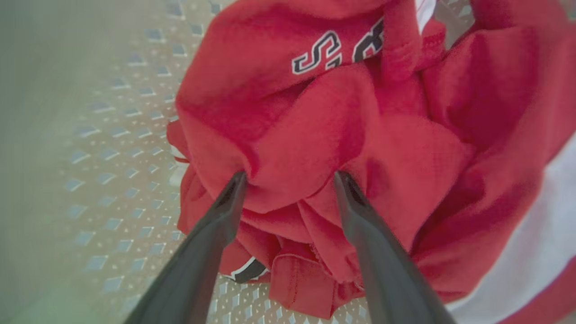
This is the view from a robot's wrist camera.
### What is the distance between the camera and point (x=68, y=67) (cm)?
Looks like 16.2 cm.

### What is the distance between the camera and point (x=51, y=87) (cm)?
Looks like 16.3 cm.

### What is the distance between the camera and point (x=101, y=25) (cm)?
Looks like 15.9 cm.

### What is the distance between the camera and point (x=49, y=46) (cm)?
Looks like 15.6 cm.

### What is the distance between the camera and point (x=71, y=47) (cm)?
Looks like 15.9 cm.

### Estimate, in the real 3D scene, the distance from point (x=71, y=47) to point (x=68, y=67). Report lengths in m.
About 0.015 m.

